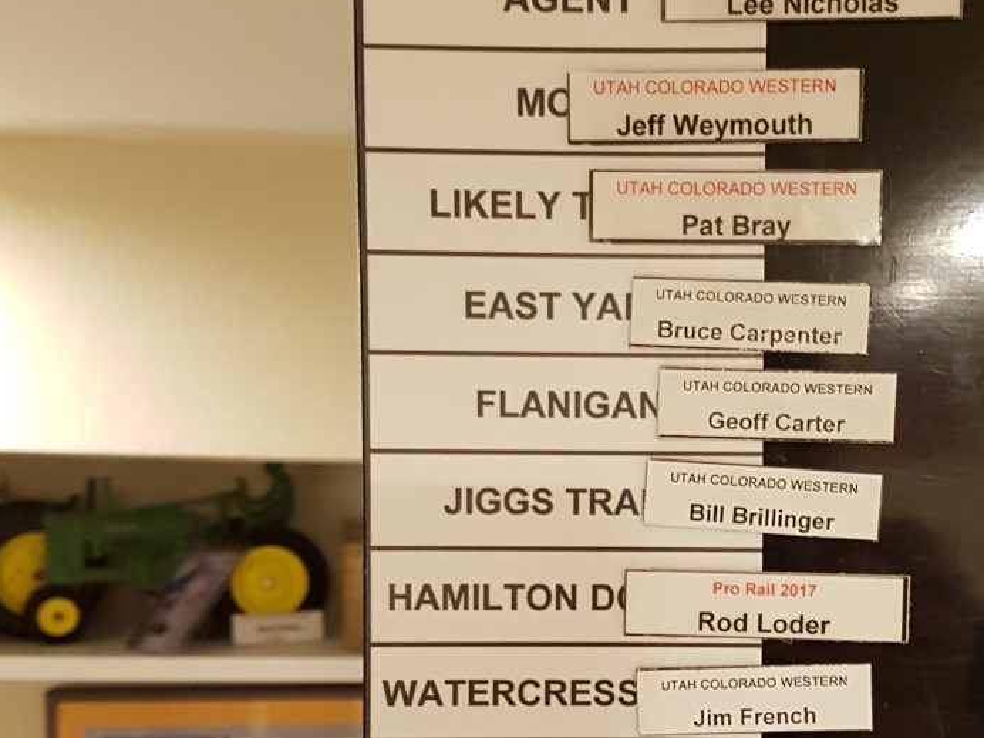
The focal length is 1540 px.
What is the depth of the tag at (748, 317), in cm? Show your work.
Edges: (630, 312), (869, 321)
Real size ~ 5.0 cm
Size in pixels = sqrt((869 - 630)**2 + (321 - 312)**2) = 239 px
Distance = focal length * real size / size in pixels = 1540 * 5.0 / 239 = 32.2 cm
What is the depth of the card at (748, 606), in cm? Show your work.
Edges: (624, 604), (909, 610)
Real size ~ 6.0 cm
Size in pixels = sqrt((909 - 624)**2 + (610 - 604)**2) = 285 px
Distance = focal length * real size / size in pixels = 1540 * 6.0 / 285 = 32.4 cm
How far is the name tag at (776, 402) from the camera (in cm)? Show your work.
Edges: (656, 403), (896, 409)
Real size ~ 5.0 cm
Size in pixels = sqrt((896 - 656)**2 + (409 - 403)**2) = 240 px
Distance = focal length * real size / size in pixels = 1540 * 5.0 / 240 = 32.1 cm
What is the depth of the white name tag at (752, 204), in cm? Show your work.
Edges: (589, 205), (881, 209)
Real size ~ 6.2 cm
Size in pixels = sqrt((881 - 589)**2 + (209 - 205)**2) = 292 px
Distance = focal length * real size / size in pixels = 1540 * 6.2 / 292 = 32.7 cm
